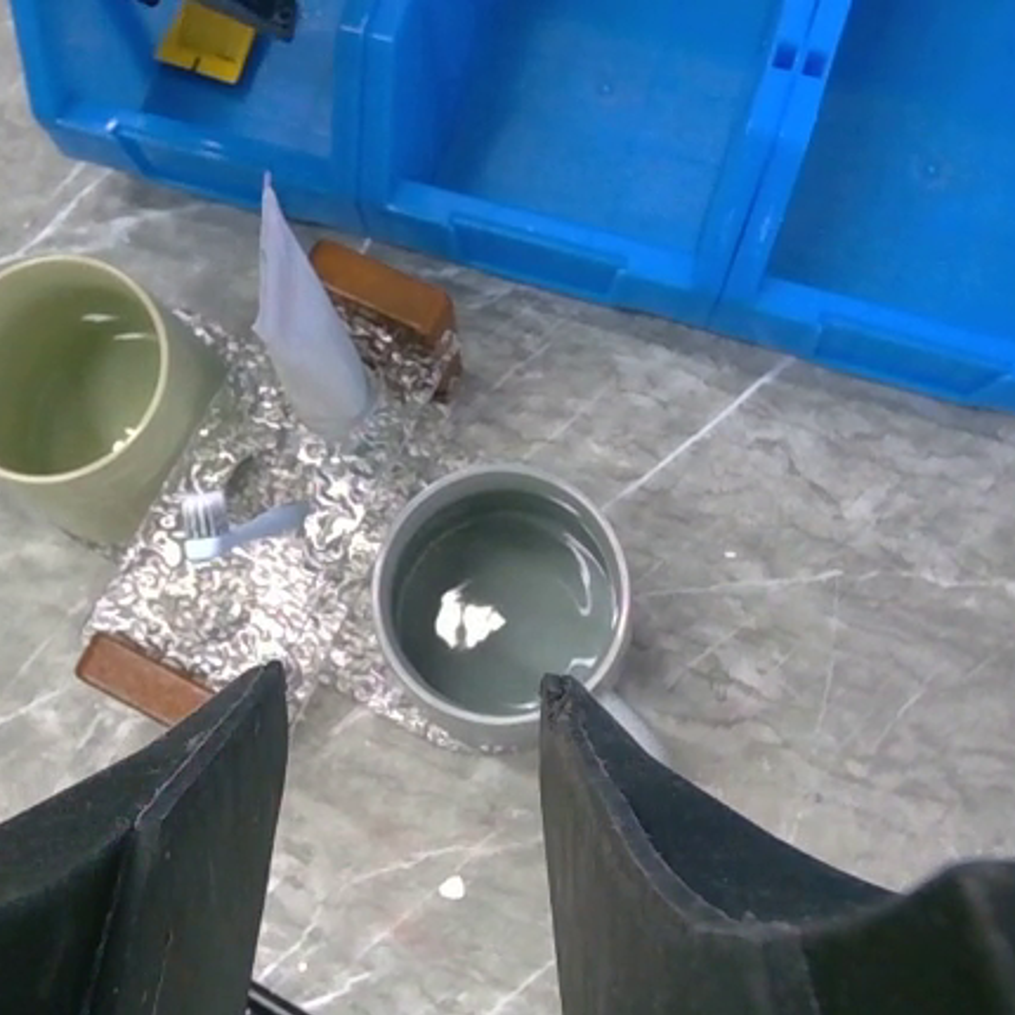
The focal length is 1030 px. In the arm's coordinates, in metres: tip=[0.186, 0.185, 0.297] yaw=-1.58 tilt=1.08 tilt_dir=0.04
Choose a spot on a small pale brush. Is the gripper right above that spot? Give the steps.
Small pale brush: pixel (218, 539)
Spot straight below the gripper: (500, 743)
Offset right in the picture ≈ -0.105 m
Offset up in the picture ≈ 0.076 m
Picture right, in the arm's axes = (cos(yaw), sin(yaw)) = (cos(-1.58), sin(-1.58)) = (-0.009, -1.000)
Picture up, in the arm's axes = (-sin(yaw), cos(yaw)) = (1.000, -0.009)
Move = offset right × picture right + offset up × picture up = -0.105 × (-0.009, -1.000) + 0.076 × (1.000, -0.009) = (0.077, 0.104) m
Target = tip + move = (0.186, 0.185) + (0.077, 0.104) = (0.263, 0.289) m
Length of the move = √(0.077² + 0.104²) = 0.129 m
Lined up (within 0.02 m)? 0.129 ≥ 0.02, so no
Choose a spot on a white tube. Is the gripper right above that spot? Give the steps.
White tube: pixel (308, 319)
Spot straight below the gripper: (500, 743)
Offset right in the picture ≈ -0.055 m
Offset up in the picture ≈ 0.131 m
Picture right, in the arm's axes = (cos(yaw), sin(yaw)) = (cos(-1.58), sin(-1.58)) = (-0.009, -1.000)
Picture up, in the arm's axes = (-sin(yaw), cos(yaw)) = (1.000, -0.009)
Move = offset right × picture right + offset up × picture up = -0.055 × (-0.009, -1.000) + 0.131 × (1.000, -0.009) = (0.131, 0.054) m
Target = tip + move = (0.186, 0.185) + (0.131, 0.054) = (0.317, 0.239) m
Length of the move = √(0.131² + 0.054²) = 0.142 m
Lined up (within 0.02 m)? 0.142 ≥ 0.02, so no
